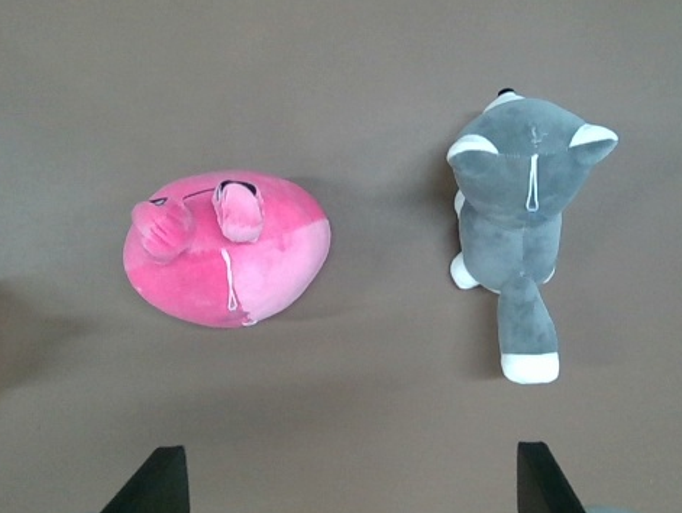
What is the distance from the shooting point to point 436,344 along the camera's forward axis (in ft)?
2.015

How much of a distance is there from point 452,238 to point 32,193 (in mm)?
460

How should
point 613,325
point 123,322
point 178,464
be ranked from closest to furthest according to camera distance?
point 178,464 < point 613,325 < point 123,322

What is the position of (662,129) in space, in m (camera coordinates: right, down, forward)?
(0.353, -0.139, 0.583)

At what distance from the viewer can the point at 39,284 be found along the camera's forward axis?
0.641 meters

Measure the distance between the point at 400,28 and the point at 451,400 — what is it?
1.350 ft

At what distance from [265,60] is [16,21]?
27.1 cm

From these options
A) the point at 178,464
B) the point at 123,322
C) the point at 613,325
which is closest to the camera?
the point at 178,464

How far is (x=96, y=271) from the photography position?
636 millimetres

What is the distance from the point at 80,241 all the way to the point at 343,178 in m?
0.296

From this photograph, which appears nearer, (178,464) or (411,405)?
(178,464)

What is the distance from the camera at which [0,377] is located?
64.9 cm

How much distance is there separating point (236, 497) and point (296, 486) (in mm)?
68

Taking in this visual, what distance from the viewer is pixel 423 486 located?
62.4 cm

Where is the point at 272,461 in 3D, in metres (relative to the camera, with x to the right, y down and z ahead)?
(-0.075, 0.228, 0.634)

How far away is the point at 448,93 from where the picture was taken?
59.9cm

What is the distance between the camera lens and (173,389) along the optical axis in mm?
637

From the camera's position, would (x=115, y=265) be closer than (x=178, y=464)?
No

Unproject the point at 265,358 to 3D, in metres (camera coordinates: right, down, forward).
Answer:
(-0.082, 0.113, 0.629)

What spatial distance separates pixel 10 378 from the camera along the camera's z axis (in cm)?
64.8

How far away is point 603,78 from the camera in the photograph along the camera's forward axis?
0.586 metres

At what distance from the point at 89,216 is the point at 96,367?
166 mm
